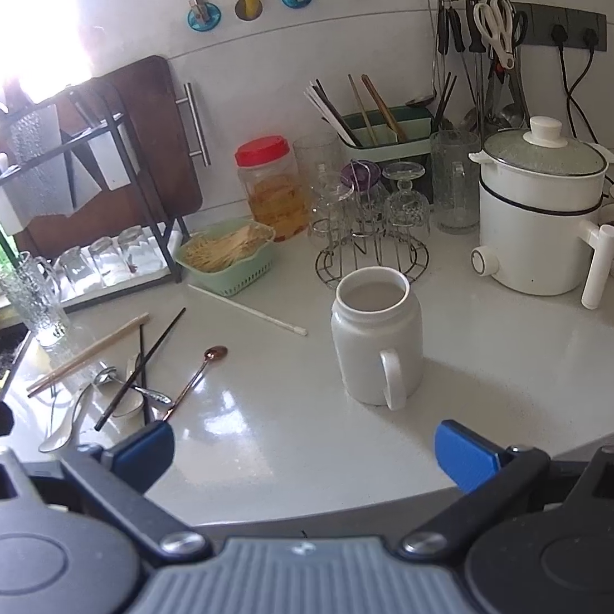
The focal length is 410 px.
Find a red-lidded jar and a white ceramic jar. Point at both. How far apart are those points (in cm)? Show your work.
Red-lidded jar: pixel (266, 165), depth ≈ 63.3 cm
White ceramic jar: pixel (377, 316), depth ≈ 34.7 cm
Difference in the image plane ≈ 28.3 cm
Depth difference = 63.3 - 34.7 = 28.6 cm
Distance = √(difference in the image plane² + depth difference²) = √(28.3² + 28.6²) = 40.2 cm
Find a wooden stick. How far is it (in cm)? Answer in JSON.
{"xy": [89, 354], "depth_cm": 58.6}
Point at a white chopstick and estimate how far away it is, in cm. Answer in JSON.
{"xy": [293, 329], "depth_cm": 53.5}
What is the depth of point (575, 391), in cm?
37.5
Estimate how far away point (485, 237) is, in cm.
51.0
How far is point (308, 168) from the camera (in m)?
0.65
